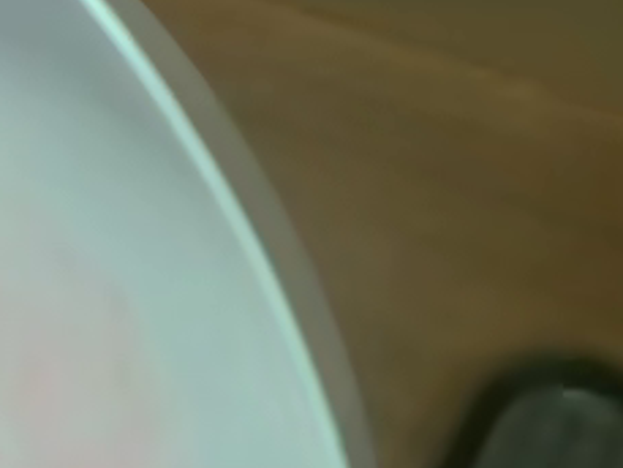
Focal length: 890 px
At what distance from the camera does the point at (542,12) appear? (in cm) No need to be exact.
Looks like 45 cm.
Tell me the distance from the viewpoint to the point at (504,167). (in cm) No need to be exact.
The point at (504,167) sits about 46 cm away.
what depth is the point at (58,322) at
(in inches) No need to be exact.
It's 4 in away.
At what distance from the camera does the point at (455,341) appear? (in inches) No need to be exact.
It's about 16 in away.
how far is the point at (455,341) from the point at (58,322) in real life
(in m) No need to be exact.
roughly 0.30 m
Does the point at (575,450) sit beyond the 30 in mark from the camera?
No.
